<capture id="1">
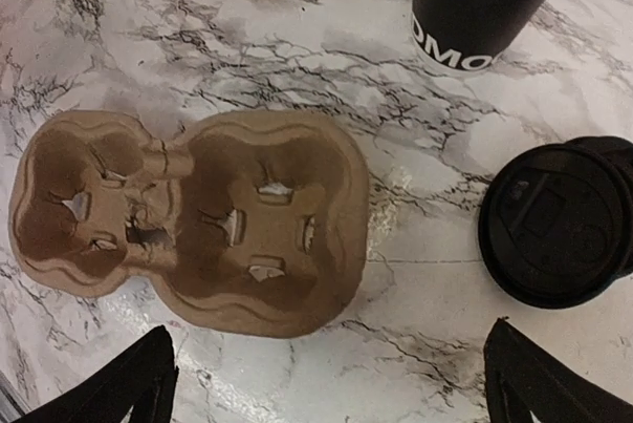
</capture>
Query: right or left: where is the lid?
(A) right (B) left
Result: (A) right
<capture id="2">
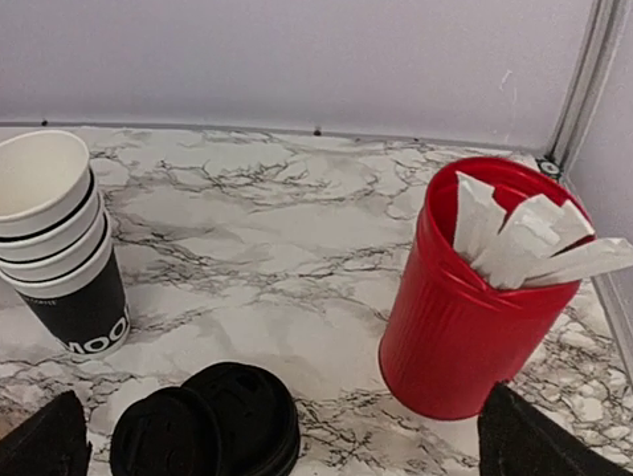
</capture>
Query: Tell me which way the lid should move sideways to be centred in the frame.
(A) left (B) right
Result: (B) right
